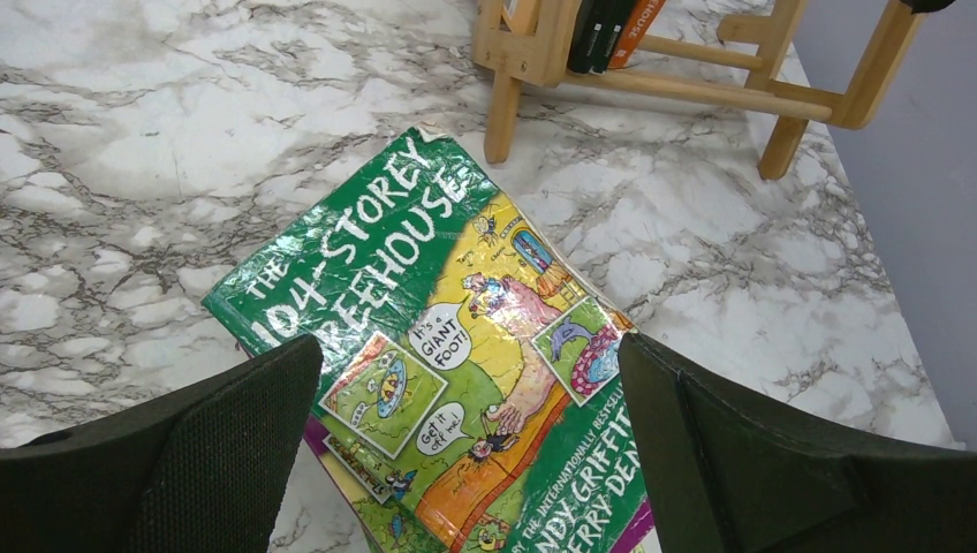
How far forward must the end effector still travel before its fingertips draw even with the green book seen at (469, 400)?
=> 1.8cm
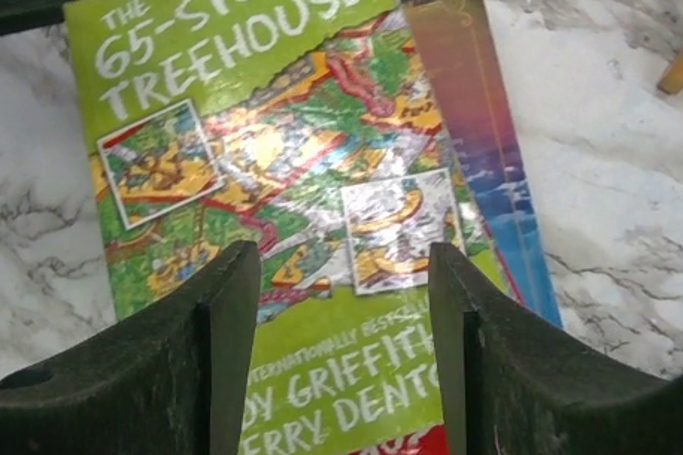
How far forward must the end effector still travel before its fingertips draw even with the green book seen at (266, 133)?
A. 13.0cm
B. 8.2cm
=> B
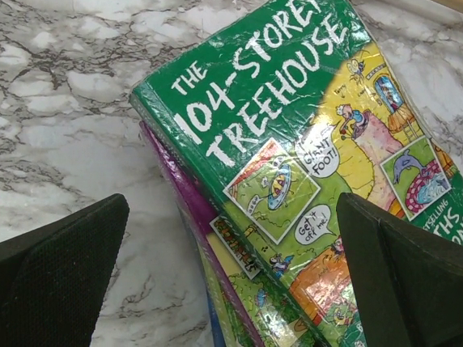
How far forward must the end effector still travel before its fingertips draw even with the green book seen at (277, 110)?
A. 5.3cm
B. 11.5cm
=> A
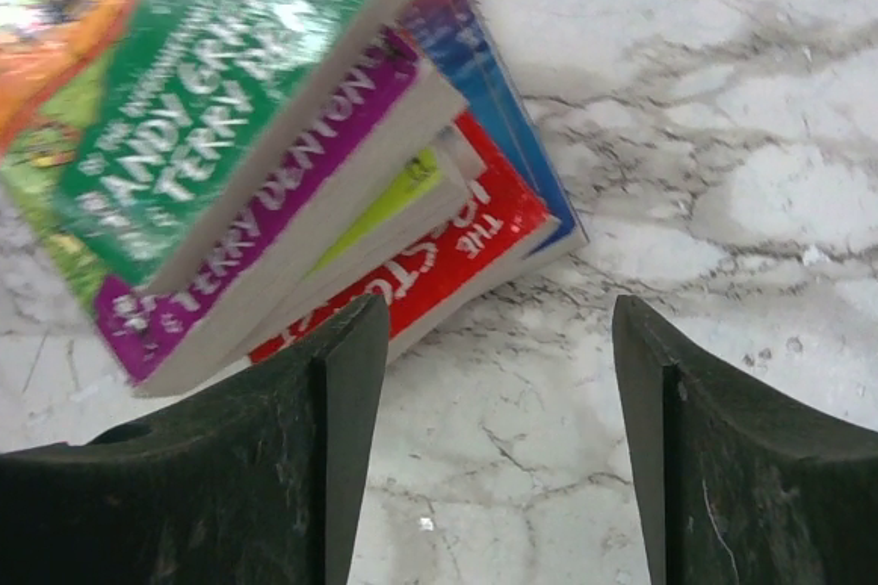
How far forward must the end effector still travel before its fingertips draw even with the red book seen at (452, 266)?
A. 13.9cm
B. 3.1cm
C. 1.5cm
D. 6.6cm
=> D
